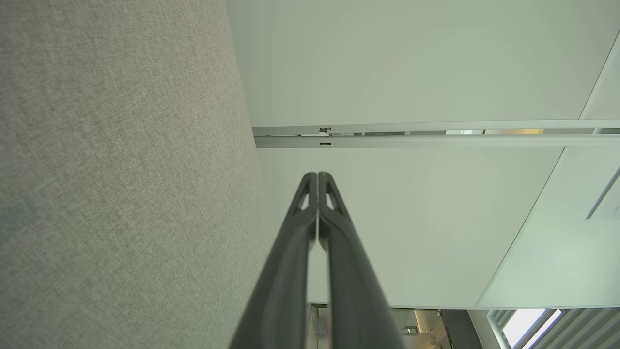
Distance of the surface at column 541, row 15 from camera < 100 centimetres?
Answer:
yes
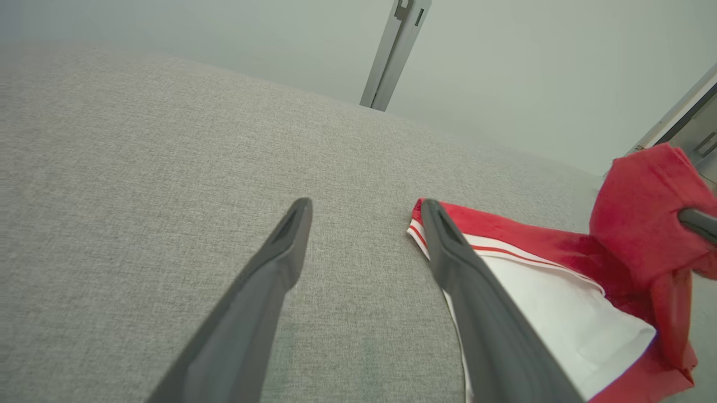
Distance of the surface at column 150, row 350 from camera < 20 centimetres?
Answer:
yes
